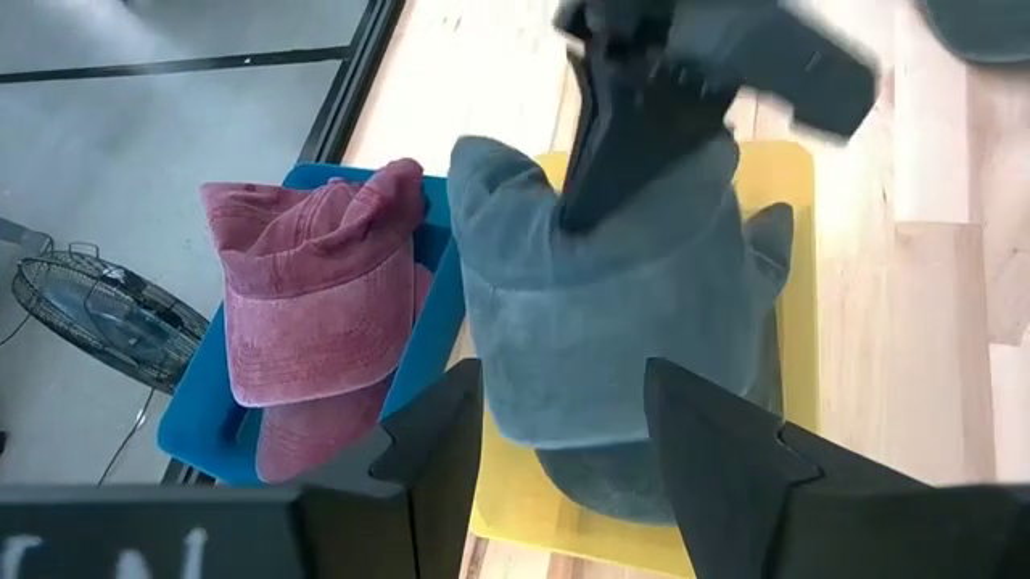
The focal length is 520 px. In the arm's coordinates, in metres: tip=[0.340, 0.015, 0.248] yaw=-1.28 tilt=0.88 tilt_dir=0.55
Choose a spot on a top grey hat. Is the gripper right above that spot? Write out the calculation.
Top grey hat: pixel (612, 336)
Where the gripper would land: (651, 499)
Gap right in the picture ≈ -0.005 m
Gap up in the picture ≈ 0.067 m
Picture right, in the arm's axes = (cos(yaw), sin(yaw)) = (cos(-1.28), sin(-1.28)) = (0.287, -0.958)
Picture up, in the arm's axes = (-sin(yaw), cos(yaw)) = (0.958, 0.287)
Move = gap right * picture right + gap up * picture up = -0.005 * (0.287, -0.958) + 0.067 * (0.958, 0.287) = (0.063, 0.024) m
Goal = tip + move = (0.340, 0.015) + (0.063, 0.024) = (0.403, 0.039) m
Length of the move = sqrt(0.063^2 + 0.024^2) = 0.067 m
Lined up (within 0.02 m)? 0.067 >= 0.02, so no
